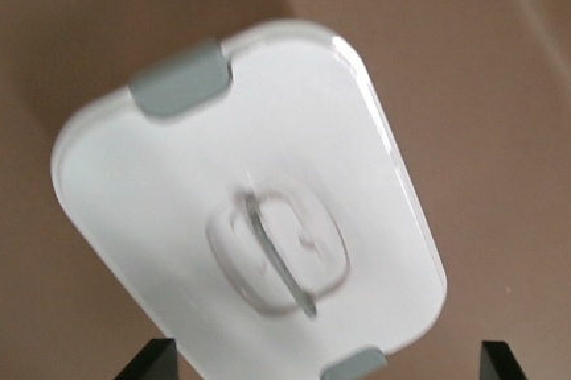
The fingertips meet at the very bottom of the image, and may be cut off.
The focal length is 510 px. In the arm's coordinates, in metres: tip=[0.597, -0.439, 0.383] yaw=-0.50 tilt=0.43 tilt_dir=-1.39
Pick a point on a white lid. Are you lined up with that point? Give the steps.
White lid: at (265, 137)
Going straight down, the gripper lands at: (254, 137)
Error right in the image: about 0.007 m
Error up in the image: about -0.001 m
Image right, in the arm's axes = (cos(yaw), sin(yaw)) = (cos(-0.50), sin(-0.50)) = (0.878, -0.479)
Image up, in the arm's axes = (-sin(yaw), cos(yaw)) = (0.479, 0.878)
Move = error right * image right + error up * image up = 0.007 * (0.878, -0.479) + (-0.001) * (0.479, 0.878) = (0.006, -0.004) m
Target = tip + move = (0.597, -0.439) + (0.006, -0.004) = (0.603, -0.443) m
Distance to move = sqrt(0.006^2 + (-0.004)^2) = 0.007 m
Lined up (within 0.02 m)? 0.007 < 0.02, so yes
